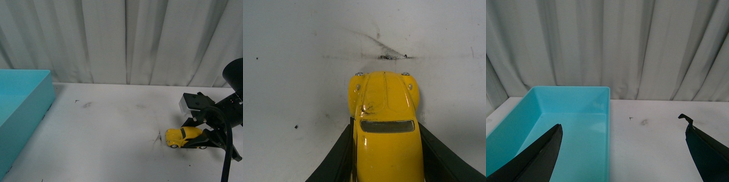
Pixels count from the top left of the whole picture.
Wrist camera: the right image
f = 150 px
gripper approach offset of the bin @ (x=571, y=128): 26.6 centimeters
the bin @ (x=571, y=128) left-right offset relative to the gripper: left 11.8 centimeters
